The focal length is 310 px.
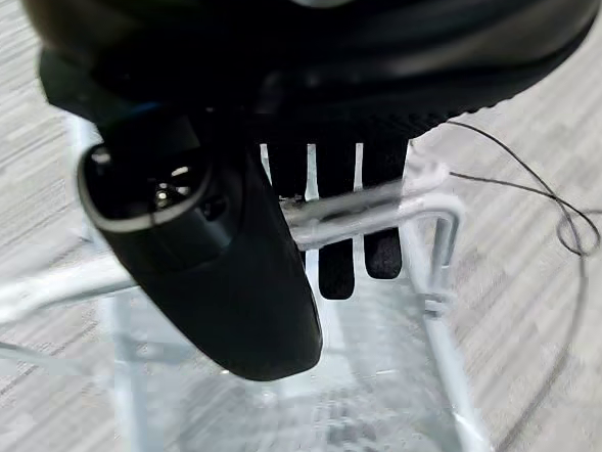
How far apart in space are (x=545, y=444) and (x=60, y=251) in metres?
1.134

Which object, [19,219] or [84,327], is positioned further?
[19,219]

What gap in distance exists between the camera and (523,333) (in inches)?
23.34

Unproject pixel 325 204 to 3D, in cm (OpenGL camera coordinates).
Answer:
(0.8, 0.7, -9.9)

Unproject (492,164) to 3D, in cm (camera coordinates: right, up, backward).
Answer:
(50.9, 16.5, -81.8)

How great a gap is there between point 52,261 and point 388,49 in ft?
3.325

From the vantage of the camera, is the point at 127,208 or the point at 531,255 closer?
the point at 127,208

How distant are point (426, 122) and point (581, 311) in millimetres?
786

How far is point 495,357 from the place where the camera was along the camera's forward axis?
575 mm

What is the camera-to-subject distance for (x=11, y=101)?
120.0 cm

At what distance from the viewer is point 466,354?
58.2cm

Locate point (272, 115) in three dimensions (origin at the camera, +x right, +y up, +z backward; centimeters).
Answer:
(-0.5, 1.9, -5.4)

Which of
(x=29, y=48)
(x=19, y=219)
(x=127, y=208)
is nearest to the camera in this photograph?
(x=127, y=208)

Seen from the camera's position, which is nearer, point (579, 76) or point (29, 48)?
point (579, 76)

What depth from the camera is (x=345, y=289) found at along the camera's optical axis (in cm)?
13.8

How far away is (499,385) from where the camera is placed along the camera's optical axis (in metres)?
0.548

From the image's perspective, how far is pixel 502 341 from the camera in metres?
0.589

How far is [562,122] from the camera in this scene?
0.867m

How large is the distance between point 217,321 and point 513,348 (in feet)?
2.320

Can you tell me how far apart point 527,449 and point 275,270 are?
683mm

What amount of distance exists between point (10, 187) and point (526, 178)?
58.30 inches

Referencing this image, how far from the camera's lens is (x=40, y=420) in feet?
1.990

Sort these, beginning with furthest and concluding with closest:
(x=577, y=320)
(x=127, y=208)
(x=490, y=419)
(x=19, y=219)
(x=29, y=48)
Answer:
(x=29, y=48)
(x=19, y=219)
(x=577, y=320)
(x=490, y=419)
(x=127, y=208)
